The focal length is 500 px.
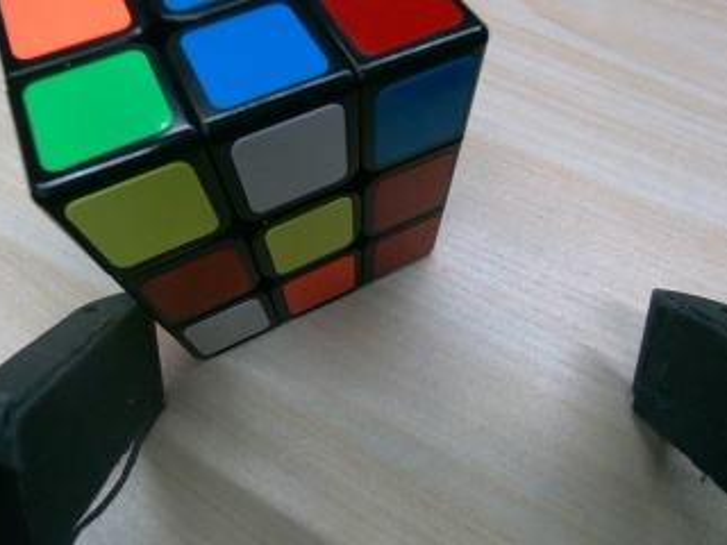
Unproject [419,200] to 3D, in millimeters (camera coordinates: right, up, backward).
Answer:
(9, 12, -80)

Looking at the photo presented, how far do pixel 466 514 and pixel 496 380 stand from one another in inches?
1.02

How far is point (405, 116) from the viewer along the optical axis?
0.06m

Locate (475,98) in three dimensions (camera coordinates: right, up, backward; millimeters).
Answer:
(31, 48, -136)

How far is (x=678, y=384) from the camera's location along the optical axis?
0.08 metres

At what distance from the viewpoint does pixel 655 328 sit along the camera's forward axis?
3.16 inches

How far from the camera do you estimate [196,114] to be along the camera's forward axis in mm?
49

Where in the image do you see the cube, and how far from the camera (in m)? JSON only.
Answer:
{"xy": [246, 160], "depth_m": 0.054}

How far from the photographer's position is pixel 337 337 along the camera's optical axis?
104 mm

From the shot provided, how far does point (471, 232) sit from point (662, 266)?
0.04m

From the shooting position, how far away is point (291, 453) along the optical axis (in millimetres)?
94

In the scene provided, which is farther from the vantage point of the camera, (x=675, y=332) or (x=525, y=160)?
(x=525, y=160)

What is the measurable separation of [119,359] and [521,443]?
0.07 metres

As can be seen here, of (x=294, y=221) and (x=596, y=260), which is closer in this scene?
(x=294, y=221)

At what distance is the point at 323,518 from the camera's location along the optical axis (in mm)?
89

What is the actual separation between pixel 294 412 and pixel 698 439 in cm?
6.8

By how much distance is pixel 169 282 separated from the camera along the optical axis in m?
0.07

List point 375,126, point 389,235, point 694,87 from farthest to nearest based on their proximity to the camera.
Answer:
1. point 694,87
2. point 389,235
3. point 375,126
